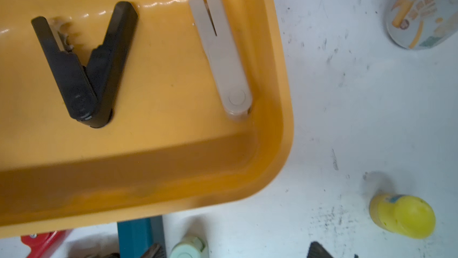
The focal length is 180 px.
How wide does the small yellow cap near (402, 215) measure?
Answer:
Best guess: 32 millimetres.
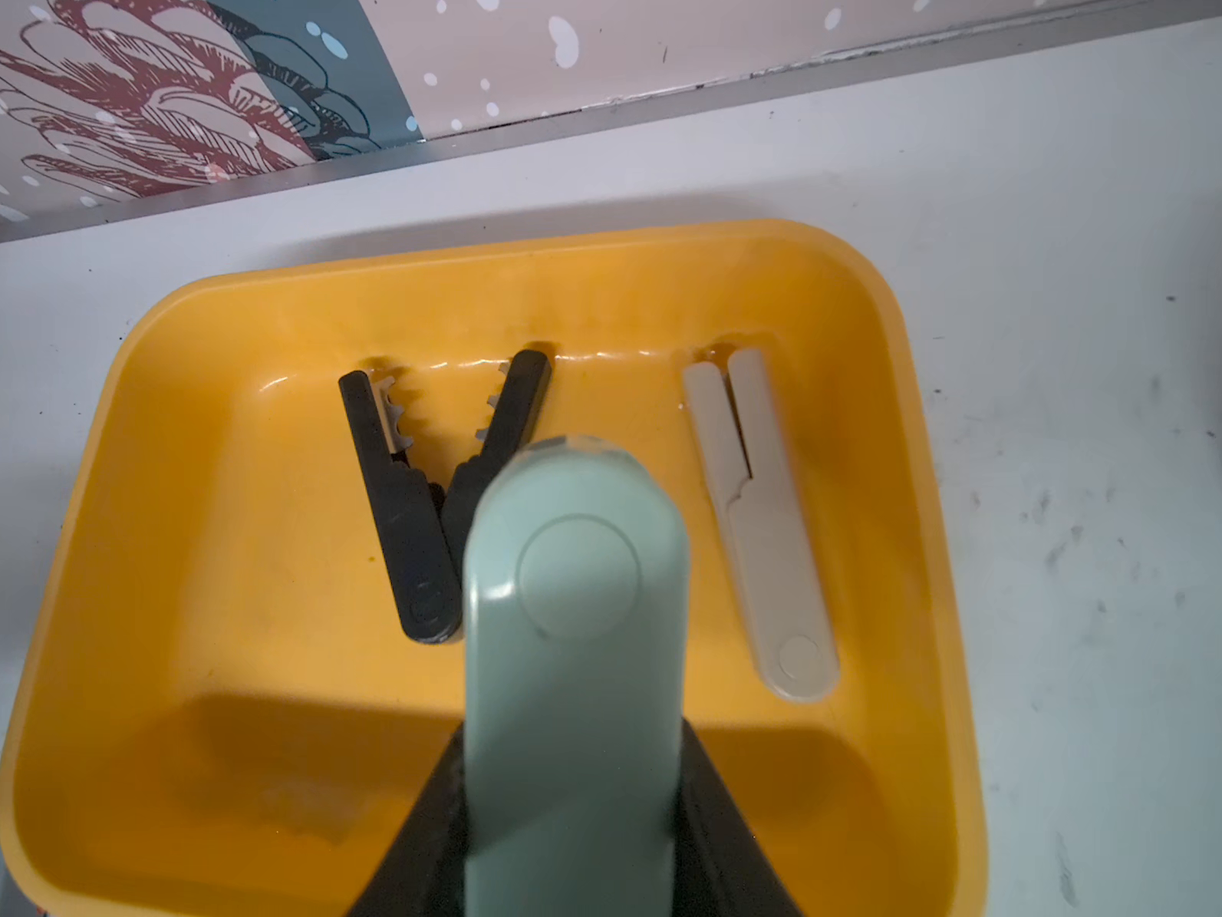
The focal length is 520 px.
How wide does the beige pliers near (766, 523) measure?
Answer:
Best guess: 34 millimetres.
